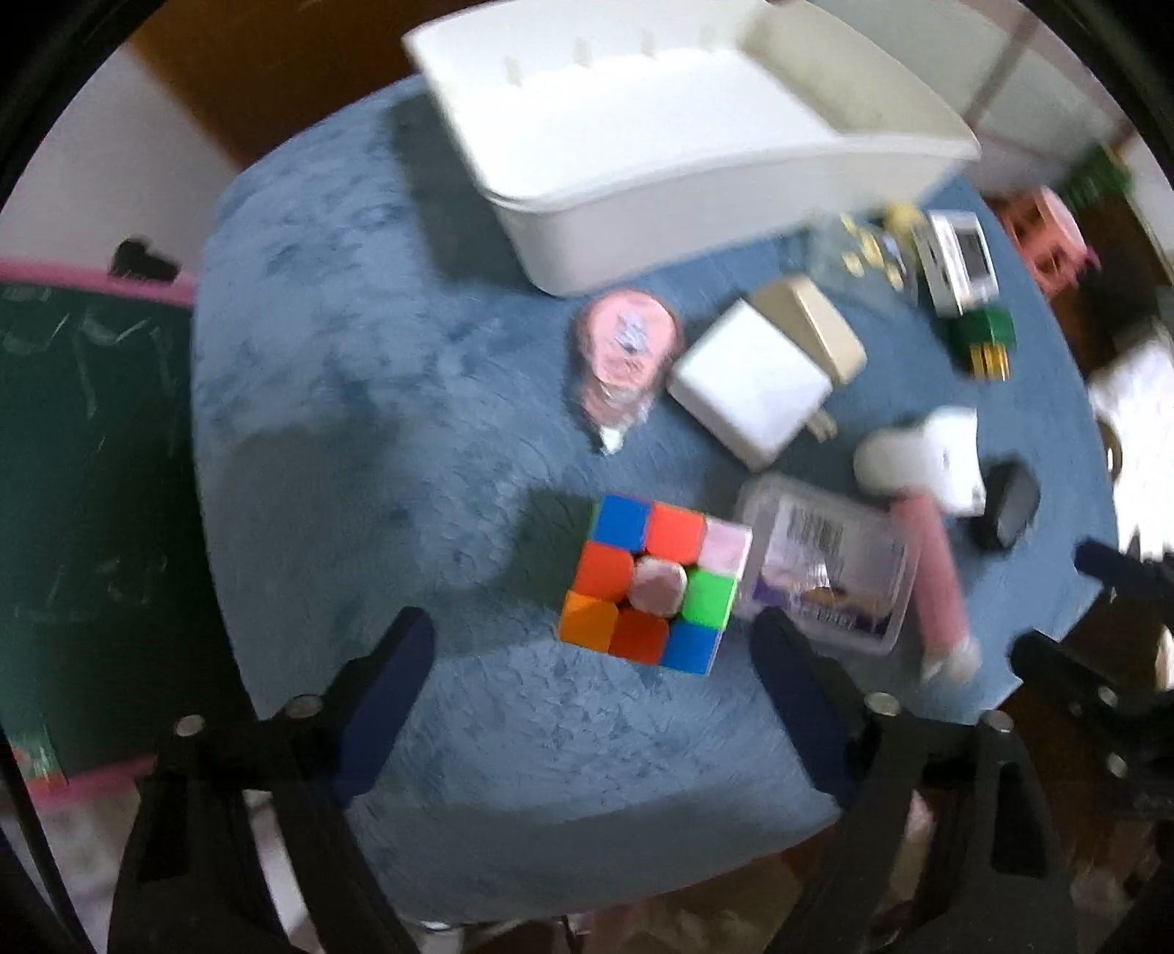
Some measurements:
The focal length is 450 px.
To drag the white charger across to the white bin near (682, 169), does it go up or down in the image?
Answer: Up
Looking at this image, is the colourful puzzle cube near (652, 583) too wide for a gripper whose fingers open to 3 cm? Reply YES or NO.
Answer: YES
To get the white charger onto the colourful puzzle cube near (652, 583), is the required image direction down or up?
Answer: Down
